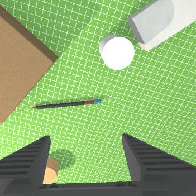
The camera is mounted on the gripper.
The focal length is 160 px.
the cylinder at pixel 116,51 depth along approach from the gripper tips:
3.5 in
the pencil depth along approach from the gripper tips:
5.7 in
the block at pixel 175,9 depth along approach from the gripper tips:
4.4 in
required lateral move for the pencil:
left
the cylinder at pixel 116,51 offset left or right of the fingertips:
right 1.5 in
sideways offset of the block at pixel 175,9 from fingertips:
right 4.4 in
